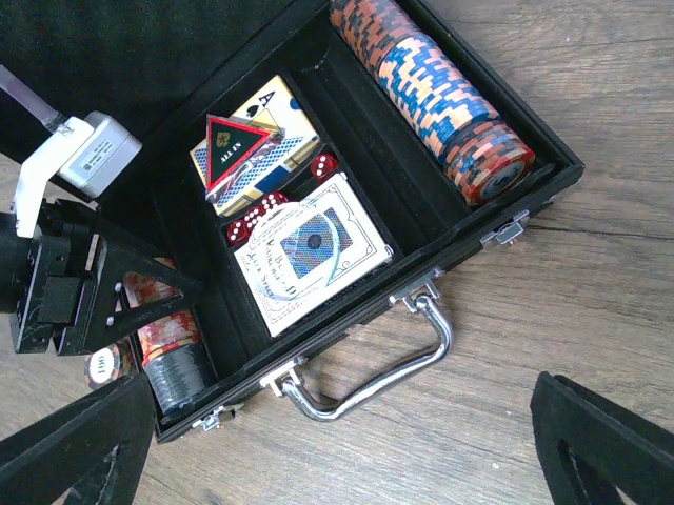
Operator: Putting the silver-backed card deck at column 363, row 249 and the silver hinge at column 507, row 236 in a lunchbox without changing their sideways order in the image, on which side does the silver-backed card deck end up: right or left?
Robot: left
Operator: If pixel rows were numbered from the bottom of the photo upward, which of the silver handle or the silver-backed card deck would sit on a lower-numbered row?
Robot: the silver handle
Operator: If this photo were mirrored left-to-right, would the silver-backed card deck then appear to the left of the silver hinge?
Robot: no
